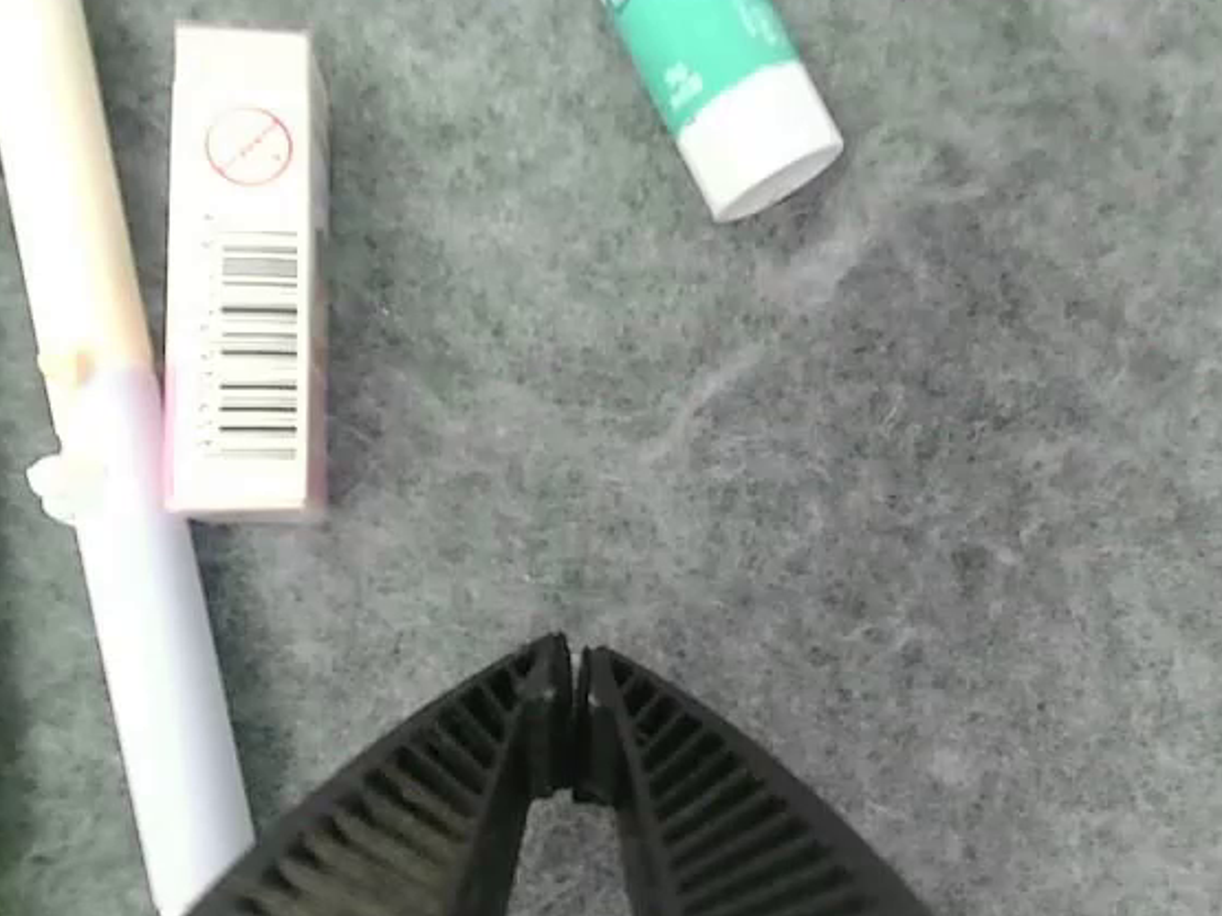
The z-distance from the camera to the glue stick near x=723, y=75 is 15cm.
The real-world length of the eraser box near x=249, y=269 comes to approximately 7cm.
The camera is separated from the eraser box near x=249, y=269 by 14cm.
